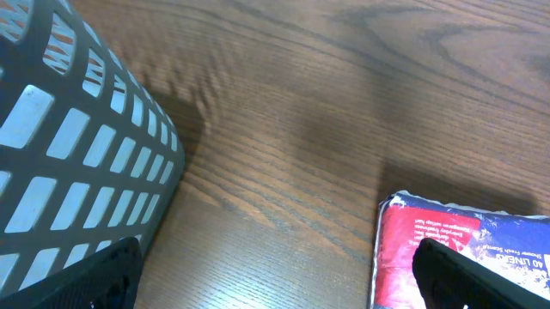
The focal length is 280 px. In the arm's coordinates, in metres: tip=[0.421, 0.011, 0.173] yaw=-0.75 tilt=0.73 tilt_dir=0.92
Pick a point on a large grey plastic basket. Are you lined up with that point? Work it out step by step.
Large grey plastic basket: at (92, 151)
Spot straight below the gripper: (290, 239)
Gap right in the picture ~ -0.104 m
Gap up in the picture ~ 0.048 m
Picture right, in the arm's axes = (cos(yaw), sin(yaw)) = (cos(-0.75), sin(-0.75)) = (0.732, -0.682)
Picture up, in the arm's axes = (-sin(yaw), cos(yaw)) = (0.682, 0.732)
Move = gap right * picture right + gap up * picture up = -0.104 * (0.732, -0.682) + 0.048 * (0.682, 0.732) = (-0.043, 0.106) m
New position = tip + move = (0.421, 0.011) + (-0.043, 0.106) = (0.378, 0.117) m
Length of the move = sqrt((-0.043)**2 + 0.106**2) = 0.114 m
Lined up (within 0.02 m)? 0.114 >= 0.02, so no
